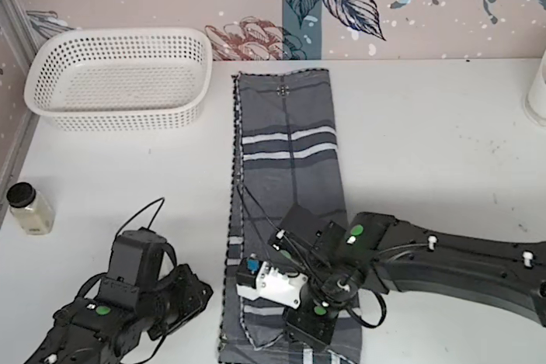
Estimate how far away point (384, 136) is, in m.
1.119
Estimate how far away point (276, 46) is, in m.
1.253
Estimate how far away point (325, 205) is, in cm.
99.8
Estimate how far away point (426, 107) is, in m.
1.161
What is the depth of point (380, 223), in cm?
62.9
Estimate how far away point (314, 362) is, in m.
0.841
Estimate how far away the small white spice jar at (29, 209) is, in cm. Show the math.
Edges: (8, 188), (50, 230)
Actual size: about 10.2 cm
Size in pixels = sqrt((50 - 8)^2 + (230 - 188)^2) = 59 px
Focal length: about 560 px
Distance = focal length * actual size / size in pixels = 560 * 10.2 / 59 = 96.8 cm
